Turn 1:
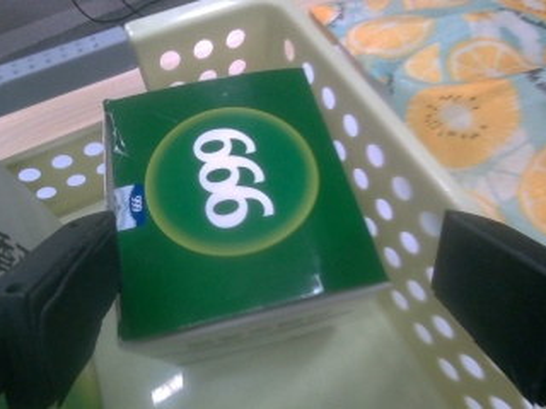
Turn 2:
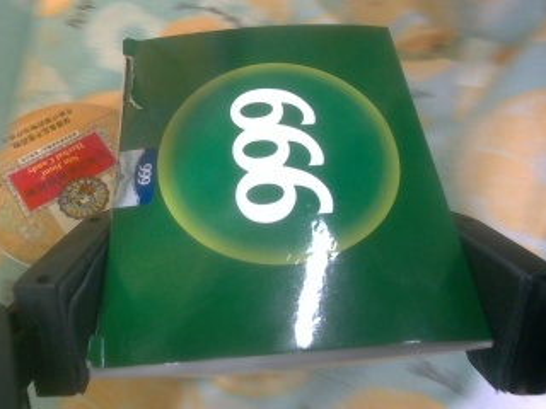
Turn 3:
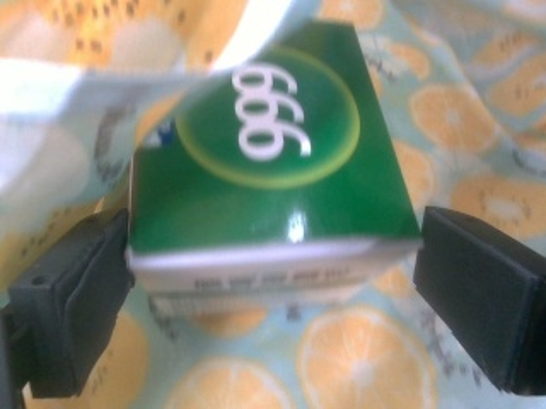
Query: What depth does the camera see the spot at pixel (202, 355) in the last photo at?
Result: Around 5 inches
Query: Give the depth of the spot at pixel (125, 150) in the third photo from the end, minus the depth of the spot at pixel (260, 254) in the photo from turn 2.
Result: 2 inches
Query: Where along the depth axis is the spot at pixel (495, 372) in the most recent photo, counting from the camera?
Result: Around 3 inches
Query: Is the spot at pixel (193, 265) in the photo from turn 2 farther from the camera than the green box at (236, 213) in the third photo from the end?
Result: Nope
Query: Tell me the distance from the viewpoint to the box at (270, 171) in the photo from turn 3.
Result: Around 3 inches
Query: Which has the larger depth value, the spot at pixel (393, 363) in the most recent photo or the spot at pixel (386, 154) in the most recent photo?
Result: The spot at pixel (393, 363) in the most recent photo
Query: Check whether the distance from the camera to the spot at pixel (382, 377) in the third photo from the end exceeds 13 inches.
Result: Nope
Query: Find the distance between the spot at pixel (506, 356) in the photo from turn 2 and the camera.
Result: Around 3 inches
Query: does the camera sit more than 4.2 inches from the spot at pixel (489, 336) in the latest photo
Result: Nope
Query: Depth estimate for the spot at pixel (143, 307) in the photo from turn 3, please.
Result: Around 6 inches
